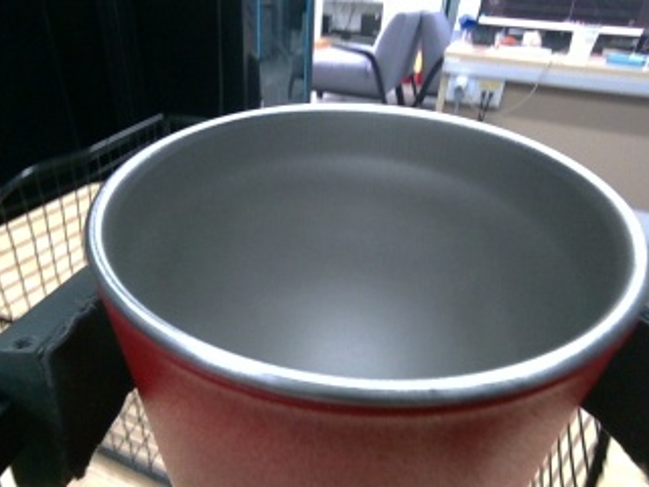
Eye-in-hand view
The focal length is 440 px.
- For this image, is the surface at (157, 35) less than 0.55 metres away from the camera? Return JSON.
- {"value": false}
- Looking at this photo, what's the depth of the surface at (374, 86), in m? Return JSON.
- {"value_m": 3.30}
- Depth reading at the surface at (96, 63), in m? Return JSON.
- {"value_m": 1.34}
